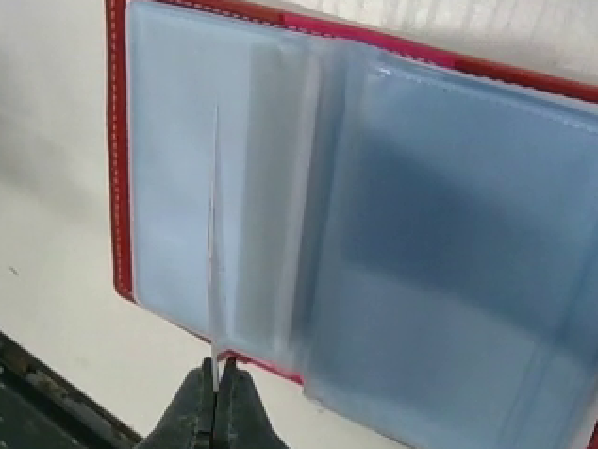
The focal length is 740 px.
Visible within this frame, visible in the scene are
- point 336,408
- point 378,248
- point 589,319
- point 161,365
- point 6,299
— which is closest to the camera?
point 589,319

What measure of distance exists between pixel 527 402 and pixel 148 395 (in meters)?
0.14

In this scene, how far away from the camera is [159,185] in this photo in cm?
21.1

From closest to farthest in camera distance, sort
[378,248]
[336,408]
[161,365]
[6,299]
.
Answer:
[378,248] < [336,408] < [161,365] < [6,299]

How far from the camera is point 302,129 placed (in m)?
0.18

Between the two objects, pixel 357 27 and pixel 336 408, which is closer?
pixel 357 27

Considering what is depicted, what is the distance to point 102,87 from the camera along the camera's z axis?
22.0 cm

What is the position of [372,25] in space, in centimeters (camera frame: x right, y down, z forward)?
(1.6, -4.3, 16.7)

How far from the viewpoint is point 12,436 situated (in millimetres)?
340

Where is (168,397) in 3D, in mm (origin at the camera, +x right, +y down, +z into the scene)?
(-46, 61, 258)

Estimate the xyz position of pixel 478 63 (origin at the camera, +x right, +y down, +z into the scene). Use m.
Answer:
(0.036, -0.032, 0.156)

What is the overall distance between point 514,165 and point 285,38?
5.9 cm

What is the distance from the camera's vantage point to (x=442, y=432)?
0.610 feet

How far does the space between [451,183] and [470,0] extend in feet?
0.12

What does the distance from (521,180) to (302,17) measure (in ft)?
0.20

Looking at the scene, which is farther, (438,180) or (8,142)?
(8,142)

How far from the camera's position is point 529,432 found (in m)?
0.17

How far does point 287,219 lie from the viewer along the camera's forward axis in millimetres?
189

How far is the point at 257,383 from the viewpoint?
0.23m

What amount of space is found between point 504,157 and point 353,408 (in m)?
0.08

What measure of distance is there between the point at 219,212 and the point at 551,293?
0.09 m

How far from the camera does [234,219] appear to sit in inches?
7.85

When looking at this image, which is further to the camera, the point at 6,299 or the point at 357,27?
the point at 6,299
